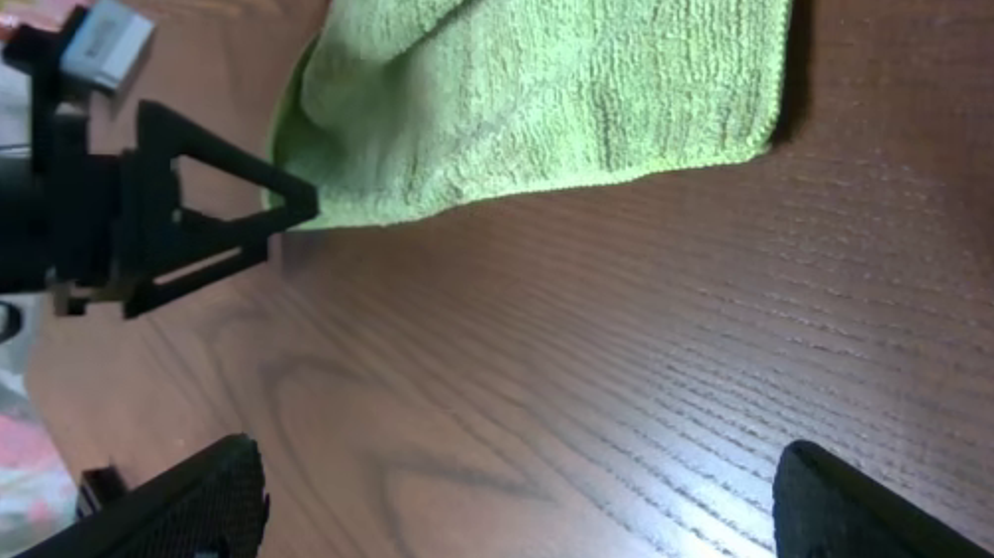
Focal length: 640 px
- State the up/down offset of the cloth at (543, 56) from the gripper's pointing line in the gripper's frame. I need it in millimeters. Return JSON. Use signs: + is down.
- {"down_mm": -38}
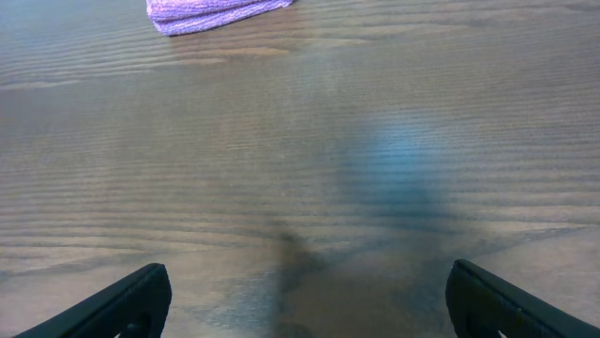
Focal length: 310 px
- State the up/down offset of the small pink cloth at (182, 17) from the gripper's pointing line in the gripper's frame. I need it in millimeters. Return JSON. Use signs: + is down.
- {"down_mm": -76}
